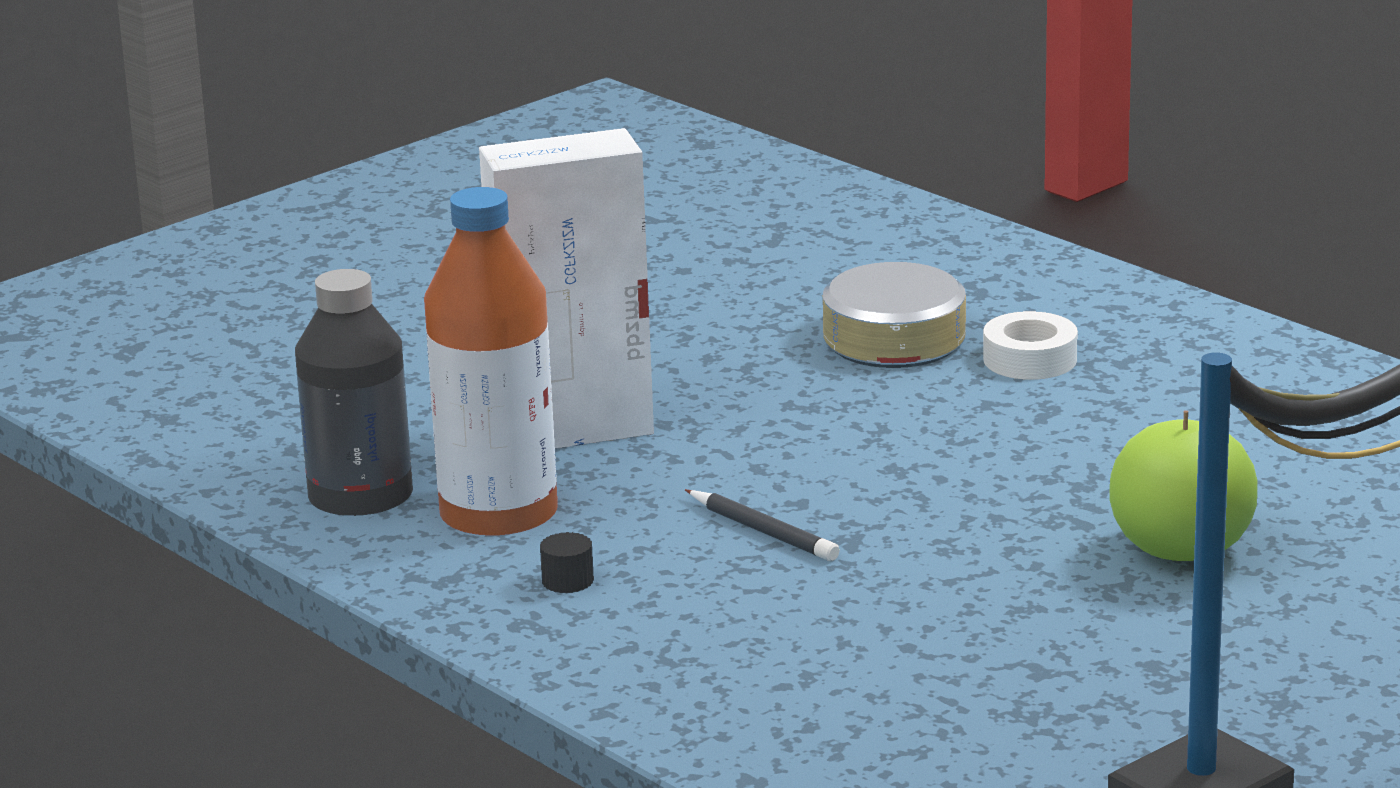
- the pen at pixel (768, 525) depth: 1.8 m
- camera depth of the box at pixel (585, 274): 1.9 m
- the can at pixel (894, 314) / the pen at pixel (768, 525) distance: 0.2 m
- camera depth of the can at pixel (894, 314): 2.0 m
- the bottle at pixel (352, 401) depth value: 1.8 m
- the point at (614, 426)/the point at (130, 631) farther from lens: the point at (130, 631)
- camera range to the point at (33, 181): 4.3 m
